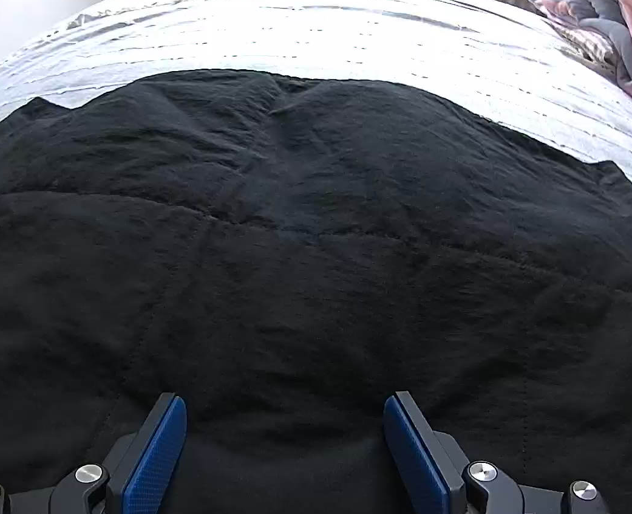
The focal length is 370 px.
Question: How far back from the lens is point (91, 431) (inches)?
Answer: Approx. 4.0 in.

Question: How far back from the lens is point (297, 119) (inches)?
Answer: Approx. 8.7 in.

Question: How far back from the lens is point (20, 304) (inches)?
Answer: Approx. 5.1 in.

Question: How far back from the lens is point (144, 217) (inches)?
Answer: Approx. 6.6 in.

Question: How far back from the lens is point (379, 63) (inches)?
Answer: Approx. 14.8 in.

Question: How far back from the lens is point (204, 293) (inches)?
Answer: Approx. 5.5 in.

